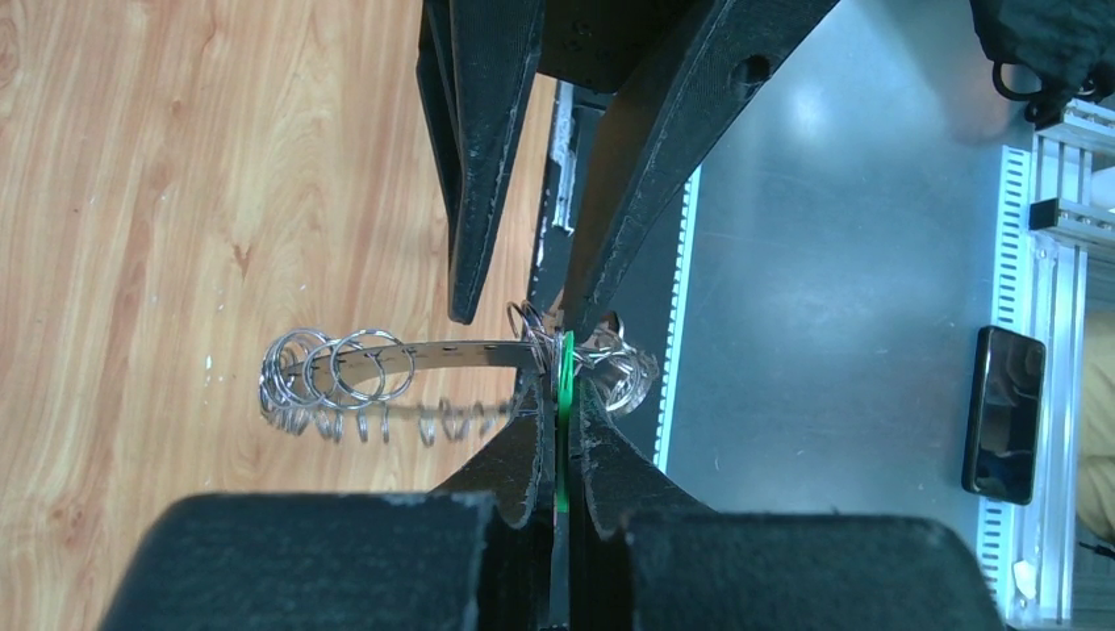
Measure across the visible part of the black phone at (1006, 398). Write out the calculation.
Actual size ≈ 16.4 cm
Edges: (996, 499), (1013, 331)
Size in the image = √((1013 − 996)² + (499 − 331)²) = 169 px
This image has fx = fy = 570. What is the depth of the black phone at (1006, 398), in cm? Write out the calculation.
Distance = focal length × actual size ÷ size in the image = 570 × 16.4 ÷ 169 = 55.3 cm
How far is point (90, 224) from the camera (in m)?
0.368
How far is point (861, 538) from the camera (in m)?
0.033
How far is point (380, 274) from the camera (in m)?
0.415
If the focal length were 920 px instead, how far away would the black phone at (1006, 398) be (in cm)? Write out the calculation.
Distance = focal length × actual size ÷ size in the image = 920 × 16.4 ÷ 169 = 89.3 cm
